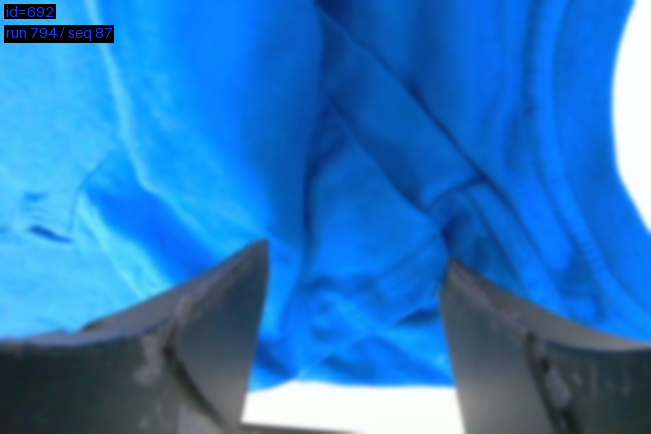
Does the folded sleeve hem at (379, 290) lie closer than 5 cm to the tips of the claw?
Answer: Yes.
